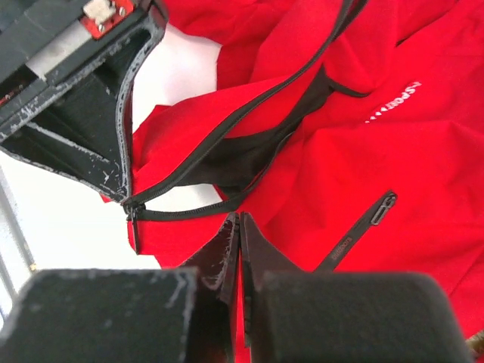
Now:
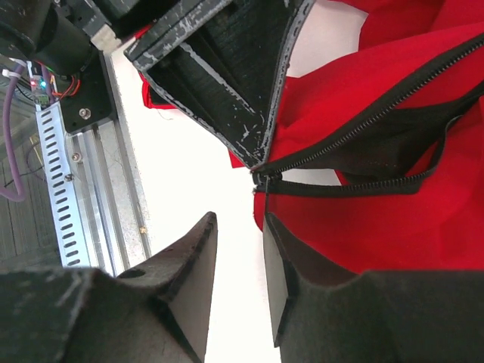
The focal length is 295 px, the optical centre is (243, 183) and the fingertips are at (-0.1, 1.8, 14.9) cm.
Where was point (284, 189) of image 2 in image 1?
[148, 216]
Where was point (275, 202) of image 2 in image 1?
[144, 228]
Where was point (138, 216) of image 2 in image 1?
[26, 254]
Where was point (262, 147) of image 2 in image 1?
[123, 186]
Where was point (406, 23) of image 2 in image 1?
[250, 58]
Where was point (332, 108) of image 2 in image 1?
[172, 148]
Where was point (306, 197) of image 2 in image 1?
[166, 221]
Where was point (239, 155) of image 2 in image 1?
[105, 194]
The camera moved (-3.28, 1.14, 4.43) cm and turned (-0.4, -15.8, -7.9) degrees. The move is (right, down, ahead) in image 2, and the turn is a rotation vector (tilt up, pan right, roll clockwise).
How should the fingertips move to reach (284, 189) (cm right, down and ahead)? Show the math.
Match in image 1: (148, 216)
Lens distortion: small
Without the rotation = (148, 216) rotated by (0.4, 15.8, 7.9) degrees = (229, 205)
Disparity in x = 229 − 284 = -55 px
Pixels from centre = 229 − 243 = -14 px
Depth = (focal length × move right − pixels from centre × move ahead) ÷ disparity = (295 × (-3.28) − (-14) × 4.43) ÷ (-55) = (-967.6 − (-62.02)) ÷ (-55) = -905.58 ÷ (-55) = 16.5 cm
Right of the camera = (x − centre x) × depth ÷ focal length = (284 − 243) × 16.5 ÷ 295 = 2.3 cm
Down from the camera = (y − centre y) × depth ÷ focal length = (189 − 183) × 16.5 ÷ 295 = 0.3 cm
From the fingertips = (right, down, depth) − fingertips = (2.3, 0.3, 16.5) − (-0.1, 1.8, 14.9) = (2.4, -1.5, 1.6) cm
Between the fingers? no
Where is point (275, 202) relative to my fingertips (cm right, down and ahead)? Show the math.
Match in image 1: (144, 228)
Lens distortion: small
Without the rotation = (144, 228) rotated by (0.4, 15.8, 7.9) degrees = (224, 216)
Disparity in x = 224 − 275 = -51 px
Pixels from centre = 224 − 243 = -19 px
Depth = (focal length × move right − pixels from centre × move ahead) ÷ disparity = (295 × (-3.28) − (-19) × 4.43) ÷ (-51) = (-967.6 − (-84.17)) ÷ (-51) = -883.43 ÷ (-51) = 17.3 cm
Right of the camera = (x − centre x) × depth ÷ focal length = (275 − 243) × 17.3 ÷ 295 = 1.9 cm
Down from the camera = (y − centre y) × depth ÷ focal length = (202 − 183) × 17.3 ÷ 295 = 1.1 cm
From the fingertips = (right, down, depth) − fingertips = (1.9, 1.1, 17.3) − (-0.1, 1.8, 14.9) = (2.0, -0.7, 2.4) cm
Between the fingers? no
